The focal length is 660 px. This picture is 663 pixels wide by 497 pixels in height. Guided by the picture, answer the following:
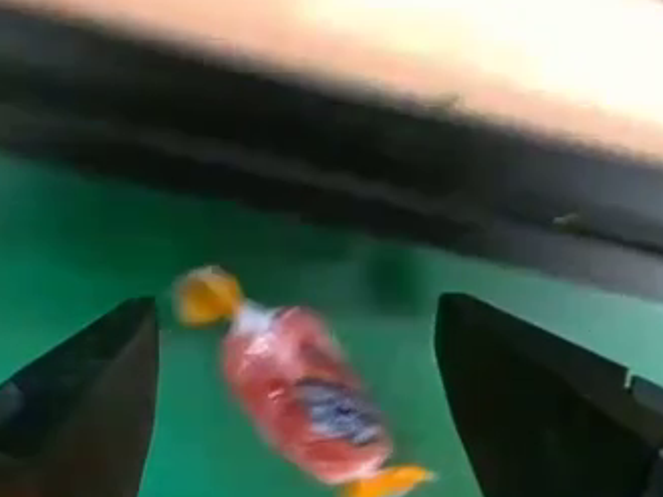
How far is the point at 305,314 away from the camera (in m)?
0.12

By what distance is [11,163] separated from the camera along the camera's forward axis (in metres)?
0.10

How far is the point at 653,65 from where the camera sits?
0.369 ft

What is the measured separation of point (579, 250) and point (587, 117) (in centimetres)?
2.4

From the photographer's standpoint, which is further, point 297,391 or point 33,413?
point 297,391

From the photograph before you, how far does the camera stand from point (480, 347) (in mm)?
94

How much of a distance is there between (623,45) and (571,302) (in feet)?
0.15

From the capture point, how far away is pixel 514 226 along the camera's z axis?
11.6 centimetres

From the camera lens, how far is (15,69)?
90 millimetres

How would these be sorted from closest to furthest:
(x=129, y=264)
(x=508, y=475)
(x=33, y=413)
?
(x=33, y=413) < (x=508, y=475) < (x=129, y=264)

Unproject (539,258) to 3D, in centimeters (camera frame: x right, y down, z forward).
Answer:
(3.6, 0.2, 12.2)

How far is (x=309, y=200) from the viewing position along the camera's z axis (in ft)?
0.36

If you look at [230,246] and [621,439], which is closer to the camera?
[621,439]

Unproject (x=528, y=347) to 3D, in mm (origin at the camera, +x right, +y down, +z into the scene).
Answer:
(25, 12, 88)

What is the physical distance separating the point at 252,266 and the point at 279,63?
0.118ft

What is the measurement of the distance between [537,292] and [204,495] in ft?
0.24

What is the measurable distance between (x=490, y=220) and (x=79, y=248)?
70mm

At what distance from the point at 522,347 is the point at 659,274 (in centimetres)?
5.2

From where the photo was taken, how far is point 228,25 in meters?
0.10

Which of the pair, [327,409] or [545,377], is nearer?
[545,377]

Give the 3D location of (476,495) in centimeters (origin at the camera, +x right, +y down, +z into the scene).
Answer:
(2.9, 5.0, 14.0)

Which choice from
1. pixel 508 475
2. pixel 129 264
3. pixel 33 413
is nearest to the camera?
pixel 33 413

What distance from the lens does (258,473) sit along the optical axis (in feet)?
0.42
